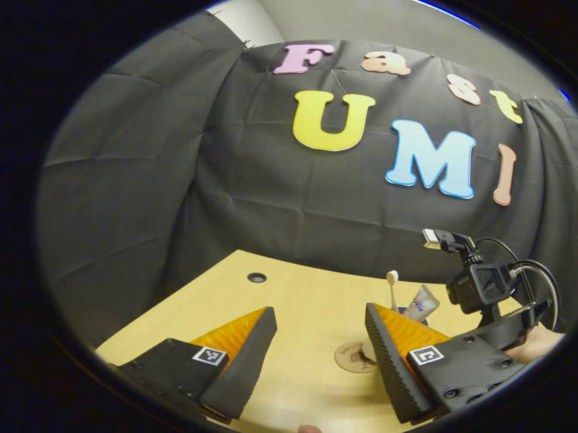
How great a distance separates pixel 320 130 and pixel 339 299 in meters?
0.78

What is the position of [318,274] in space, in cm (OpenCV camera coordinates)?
(10.4, 24.2, 66.9)

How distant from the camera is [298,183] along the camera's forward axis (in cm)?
83.8

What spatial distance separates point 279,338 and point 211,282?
0.27 metres

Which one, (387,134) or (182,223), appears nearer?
(387,134)

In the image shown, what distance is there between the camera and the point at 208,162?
93.8cm

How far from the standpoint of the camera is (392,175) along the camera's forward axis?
723 mm

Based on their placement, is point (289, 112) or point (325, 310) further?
point (289, 112)

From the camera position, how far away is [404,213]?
2.341ft

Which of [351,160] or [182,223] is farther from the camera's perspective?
[182,223]

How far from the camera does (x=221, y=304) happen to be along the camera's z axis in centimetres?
40.1

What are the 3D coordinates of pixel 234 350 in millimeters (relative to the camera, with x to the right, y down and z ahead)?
(-35, 83, 80)

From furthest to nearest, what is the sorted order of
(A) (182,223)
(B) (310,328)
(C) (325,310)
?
1. (A) (182,223)
2. (C) (325,310)
3. (B) (310,328)

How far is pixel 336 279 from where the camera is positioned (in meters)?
0.64

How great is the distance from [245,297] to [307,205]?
522 mm

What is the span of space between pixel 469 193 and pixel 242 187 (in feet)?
3.51

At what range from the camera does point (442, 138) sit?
1.966 feet

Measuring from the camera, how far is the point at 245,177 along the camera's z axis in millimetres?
896

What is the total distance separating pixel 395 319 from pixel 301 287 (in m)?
0.49

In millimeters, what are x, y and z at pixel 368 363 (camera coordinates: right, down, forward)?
(131, 314, 234)

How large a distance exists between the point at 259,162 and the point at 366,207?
543mm

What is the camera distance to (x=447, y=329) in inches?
11.41

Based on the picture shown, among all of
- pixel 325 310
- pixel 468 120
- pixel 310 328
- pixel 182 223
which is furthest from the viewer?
pixel 182 223
